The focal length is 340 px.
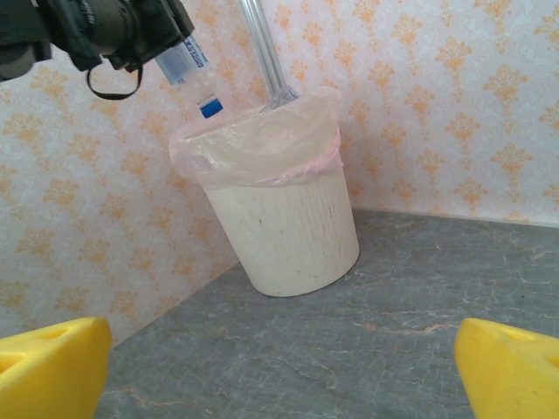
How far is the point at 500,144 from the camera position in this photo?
22.33 inches

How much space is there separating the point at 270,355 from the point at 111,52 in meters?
0.41

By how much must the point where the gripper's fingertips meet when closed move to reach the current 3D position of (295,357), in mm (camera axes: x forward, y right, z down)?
(356, 16, 164)

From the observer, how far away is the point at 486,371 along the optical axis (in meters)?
0.08

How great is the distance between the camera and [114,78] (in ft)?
2.14

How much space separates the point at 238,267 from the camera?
745mm

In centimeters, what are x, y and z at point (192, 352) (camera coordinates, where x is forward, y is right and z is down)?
(52.9, -14.1, 22.7)

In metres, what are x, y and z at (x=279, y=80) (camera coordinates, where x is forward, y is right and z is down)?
(0.863, -0.010, -0.319)

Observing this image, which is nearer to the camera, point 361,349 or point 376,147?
point 361,349

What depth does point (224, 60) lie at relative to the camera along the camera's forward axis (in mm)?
797

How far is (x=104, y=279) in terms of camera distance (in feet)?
2.18

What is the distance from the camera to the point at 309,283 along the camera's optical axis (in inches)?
22.21

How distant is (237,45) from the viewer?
2.671 feet

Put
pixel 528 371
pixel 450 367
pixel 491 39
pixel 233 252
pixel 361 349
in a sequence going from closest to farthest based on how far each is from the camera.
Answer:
pixel 528 371
pixel 450 367
pixel 361 349
pixel 491 39
pixel 233 252

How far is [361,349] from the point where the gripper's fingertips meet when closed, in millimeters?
376

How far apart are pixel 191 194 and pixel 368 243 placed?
0.40 metres

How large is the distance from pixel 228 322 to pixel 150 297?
0.801 feet

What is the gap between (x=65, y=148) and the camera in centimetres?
61.1

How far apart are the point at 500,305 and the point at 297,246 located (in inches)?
10.98

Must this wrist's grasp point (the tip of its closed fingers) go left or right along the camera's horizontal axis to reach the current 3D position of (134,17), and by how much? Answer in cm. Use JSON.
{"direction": "left", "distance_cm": 16.0}

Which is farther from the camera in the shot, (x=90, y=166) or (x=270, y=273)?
(x=90, y=166)

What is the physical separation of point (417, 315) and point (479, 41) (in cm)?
42.8

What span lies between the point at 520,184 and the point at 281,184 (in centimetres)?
41.1

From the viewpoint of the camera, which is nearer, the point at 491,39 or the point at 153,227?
the point at 491,39

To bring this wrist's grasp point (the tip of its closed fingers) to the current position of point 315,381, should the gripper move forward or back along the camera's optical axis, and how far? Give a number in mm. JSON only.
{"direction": "forward", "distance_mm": 311}

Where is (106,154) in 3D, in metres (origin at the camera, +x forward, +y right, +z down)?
(0.654, -0.339, -0.100)

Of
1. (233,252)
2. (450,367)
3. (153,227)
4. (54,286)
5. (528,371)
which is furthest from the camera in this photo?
(233,252)
